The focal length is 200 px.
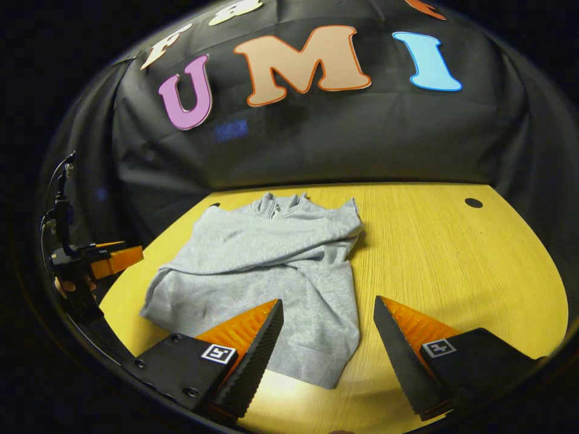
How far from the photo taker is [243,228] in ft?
1.415

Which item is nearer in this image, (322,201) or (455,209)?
(455,209)

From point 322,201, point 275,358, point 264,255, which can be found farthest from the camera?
point 322,201

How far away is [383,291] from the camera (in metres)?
0.240

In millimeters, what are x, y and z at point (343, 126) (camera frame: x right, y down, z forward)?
(143, -299, 486)

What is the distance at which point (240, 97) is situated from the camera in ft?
1.644

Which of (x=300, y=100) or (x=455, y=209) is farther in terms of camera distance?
(x=300, y=100)

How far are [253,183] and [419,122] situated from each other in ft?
2.000

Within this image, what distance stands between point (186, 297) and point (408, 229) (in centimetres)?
47.0

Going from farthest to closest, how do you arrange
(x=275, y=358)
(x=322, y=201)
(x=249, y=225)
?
1. (x=322, y=201)
2. (x=249, y=225)
3. (x=275, y=358)

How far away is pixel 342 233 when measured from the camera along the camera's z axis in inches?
11.76

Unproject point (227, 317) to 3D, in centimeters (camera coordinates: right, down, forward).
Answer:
(-10.5, 17.4, 25.3)

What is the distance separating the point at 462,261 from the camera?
0.734ft

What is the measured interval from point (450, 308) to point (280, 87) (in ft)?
2.303

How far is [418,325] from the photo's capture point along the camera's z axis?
3.02 inches

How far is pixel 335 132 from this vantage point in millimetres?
505

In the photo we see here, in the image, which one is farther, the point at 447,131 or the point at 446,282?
the point at 447,131

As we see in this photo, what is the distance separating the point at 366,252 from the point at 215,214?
14.57 inches

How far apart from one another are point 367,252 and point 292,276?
0.462 ft

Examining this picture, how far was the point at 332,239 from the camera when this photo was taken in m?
0.299

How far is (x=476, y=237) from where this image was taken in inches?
9.89

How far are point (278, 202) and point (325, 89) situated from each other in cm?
40.8

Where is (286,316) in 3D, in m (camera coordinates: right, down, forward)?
(-0.011, 0.162, 0.248)
